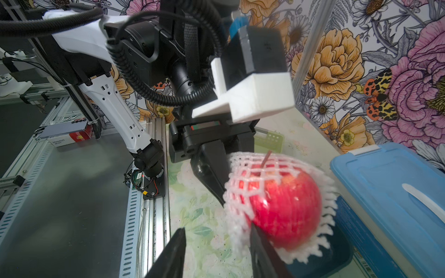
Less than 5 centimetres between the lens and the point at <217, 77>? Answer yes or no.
no
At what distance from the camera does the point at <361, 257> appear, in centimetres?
39 centimetres
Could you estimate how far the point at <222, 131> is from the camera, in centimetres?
17 centimetres
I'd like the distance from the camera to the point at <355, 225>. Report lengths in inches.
15 inches
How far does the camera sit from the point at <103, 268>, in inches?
16 inches
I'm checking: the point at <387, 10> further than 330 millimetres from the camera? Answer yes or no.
yes
